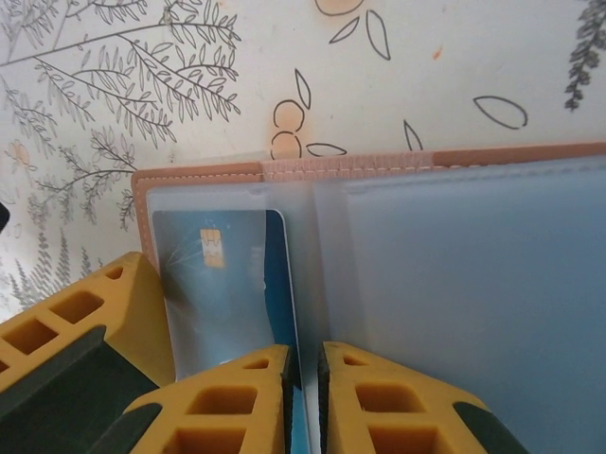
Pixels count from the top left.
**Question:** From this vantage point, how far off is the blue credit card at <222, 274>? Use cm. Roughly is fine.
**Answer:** ~11 cm

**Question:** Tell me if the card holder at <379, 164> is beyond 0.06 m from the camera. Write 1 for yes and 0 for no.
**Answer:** 1

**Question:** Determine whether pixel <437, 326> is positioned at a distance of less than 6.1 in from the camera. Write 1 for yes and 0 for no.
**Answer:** 1

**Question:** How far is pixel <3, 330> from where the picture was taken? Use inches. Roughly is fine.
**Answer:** ~3 in

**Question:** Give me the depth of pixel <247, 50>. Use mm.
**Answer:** ~93 mm

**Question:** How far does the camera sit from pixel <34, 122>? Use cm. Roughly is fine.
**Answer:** ~16 cm

